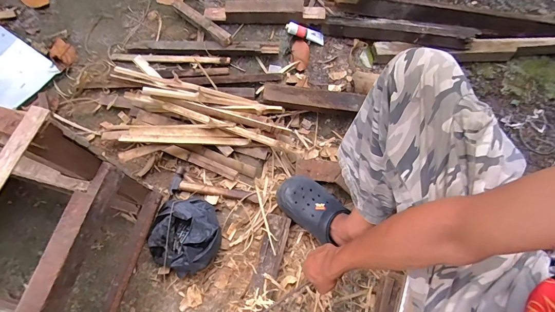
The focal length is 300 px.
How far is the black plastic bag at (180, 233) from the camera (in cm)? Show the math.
Opposite edges: (184, 199), (184, 277)
Physical span ≈ 18.8 cm
Span in the image = 277 − 199 = 78 px
Distance = focal length × physical span / span in the image = 300 × 18.8 / 78 = 72.3 cm
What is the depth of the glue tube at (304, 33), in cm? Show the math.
Opposite edges: (285, 26), (324, 40)
Physical span ≈ 13.9 cm
Span in the image = √((324 − 285)² + (40 − 26)²) = 41 px
Distance = focal length × physical span / span in the image = 300 × 13.9 / 41 = 101.7 cm
